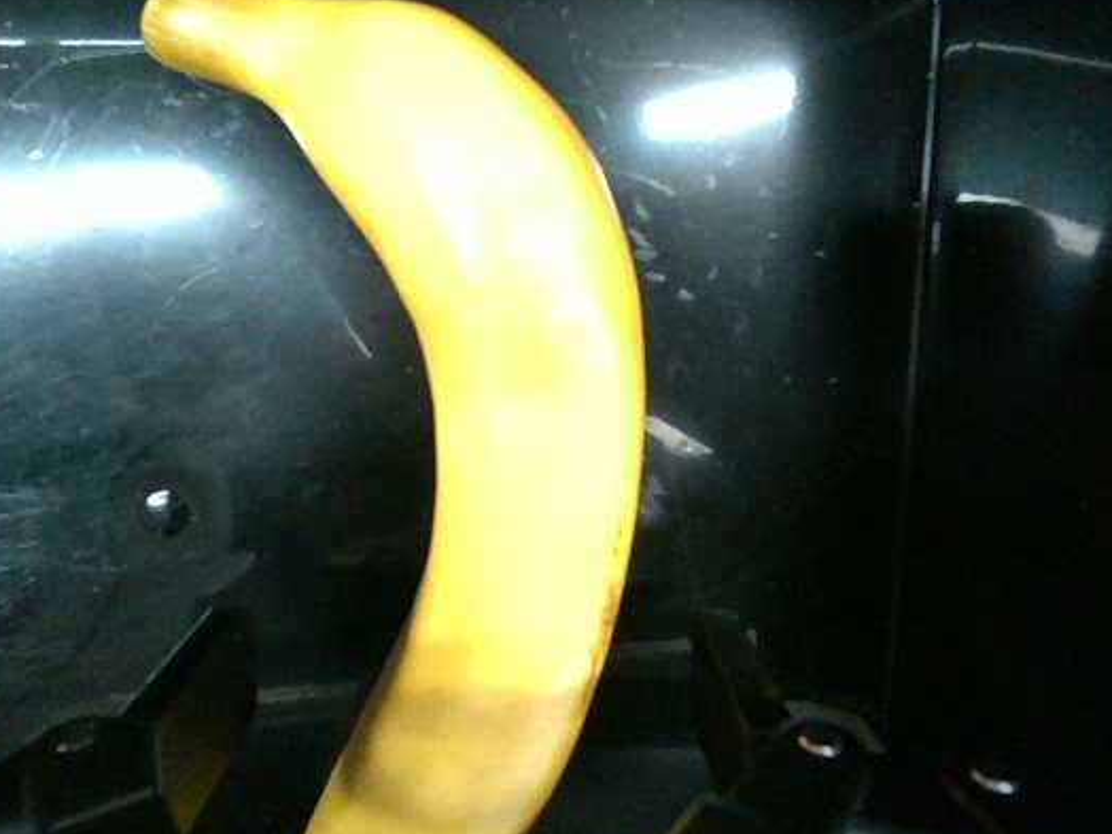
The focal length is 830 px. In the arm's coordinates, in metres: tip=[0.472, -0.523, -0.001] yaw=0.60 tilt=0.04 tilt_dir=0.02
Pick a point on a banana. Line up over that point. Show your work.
Banana: pixel (508, 410)
Spot straight below the gripper: (472, 663)
Error right in the image ≈ 0.008 m
Error up in the image ≈ 0.058 m
Image right, in the arm's axes = (cos(yaw), sin(yaw)) = (cos(0.60), sin(0.60)) = (0.825, 0.565)
Image up, in the arm's axes = (-sin(yaw), cos(yaw)) = (-0.565, 0.825)
Move = error right · image right + error up · image up = 0.008 · (0.825, 0.565) + 0.058 · (-0.565, 0.825) = (-0.026, 0.052) m
Goal = tip + move = (0.472, -0.523) + (-0.026, 0.052) = (0.446, -0.471) m
Length of the move = √((-0.026)² + 0.052²) = 0.058 m
Lined up already (within 0.02 m)? 0.058 ≥ 0.02, so no
